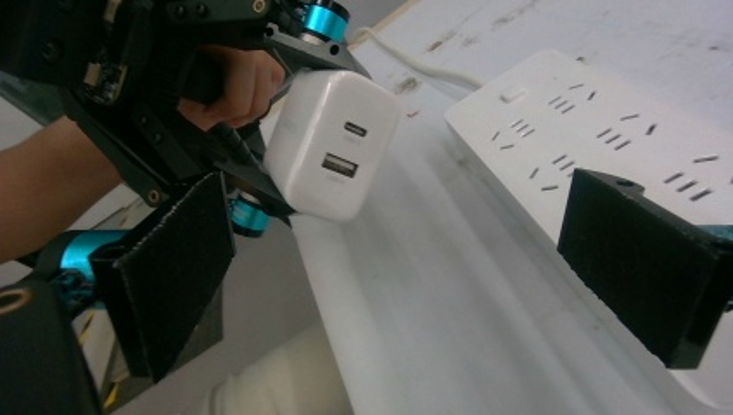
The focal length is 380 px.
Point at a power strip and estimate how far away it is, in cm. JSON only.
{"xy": [555, 120], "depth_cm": 21.4}
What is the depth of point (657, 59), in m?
0.24
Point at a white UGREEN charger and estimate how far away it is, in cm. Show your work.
Location: (339, 114)
Endpoints: (297, 210), (358, 74)
Apparent size = sqrt((358 - 297)^2 + (210 - 74)^2) = 149 px
Actual size ≈ 4.8 cm
Distance from the camera = focal length * actual size / apparent size = 380 * 4.8 / 149 = 12.2 cm
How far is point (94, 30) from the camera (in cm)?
14.9
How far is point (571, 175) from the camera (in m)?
0.19
